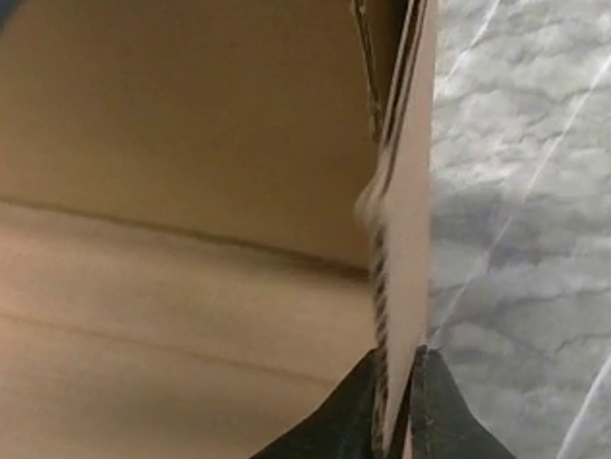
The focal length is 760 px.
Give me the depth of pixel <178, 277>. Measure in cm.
Around 20.4 centimetres
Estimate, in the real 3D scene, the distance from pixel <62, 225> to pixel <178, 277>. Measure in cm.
Around 3.6 centimetres
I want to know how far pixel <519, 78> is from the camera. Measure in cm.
Around 20.1 centimetres
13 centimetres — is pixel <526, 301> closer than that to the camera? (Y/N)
N
